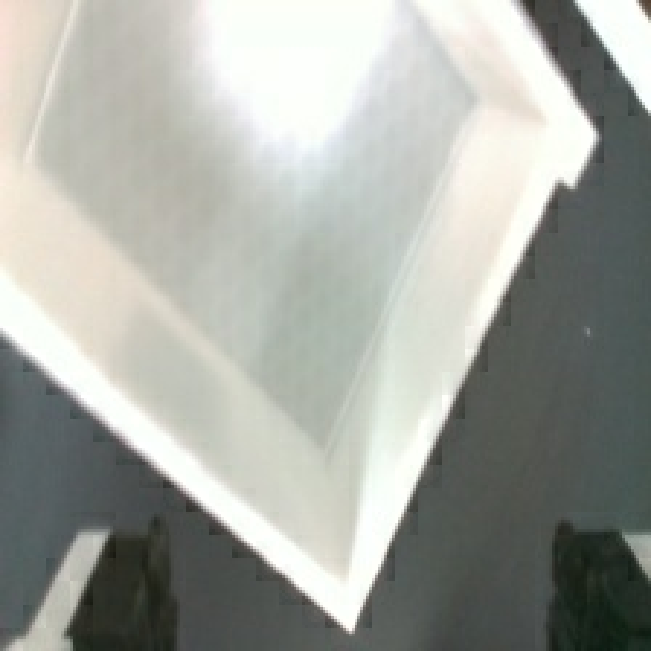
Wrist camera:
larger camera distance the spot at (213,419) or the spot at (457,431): the spot at (457,431)
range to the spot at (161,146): 12 cm
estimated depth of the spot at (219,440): 11 cm
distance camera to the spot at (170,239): 13 cm
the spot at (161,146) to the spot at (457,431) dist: 11 cm
